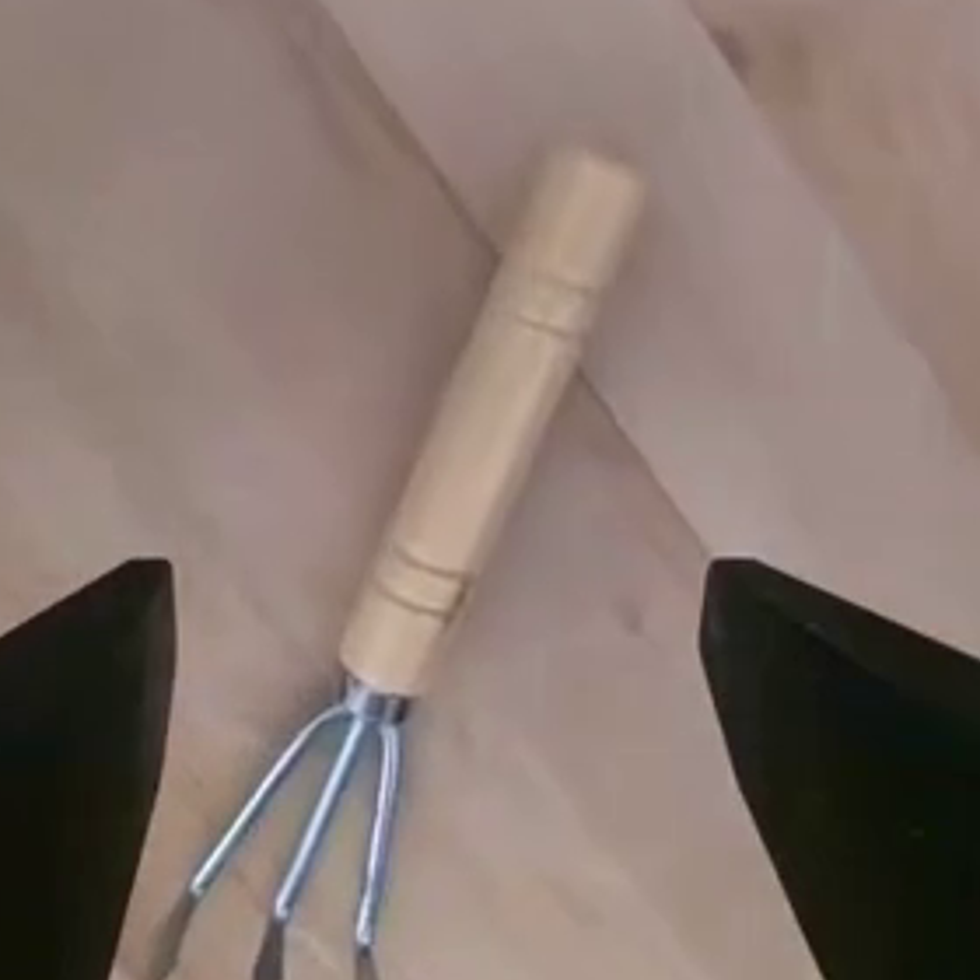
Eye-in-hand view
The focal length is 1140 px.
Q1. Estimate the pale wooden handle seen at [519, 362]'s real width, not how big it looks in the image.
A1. 0.6 inches

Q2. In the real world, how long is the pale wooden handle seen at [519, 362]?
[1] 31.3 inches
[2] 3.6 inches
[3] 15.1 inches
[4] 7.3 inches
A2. 2

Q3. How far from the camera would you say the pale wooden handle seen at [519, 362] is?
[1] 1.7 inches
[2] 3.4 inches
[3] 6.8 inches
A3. 3

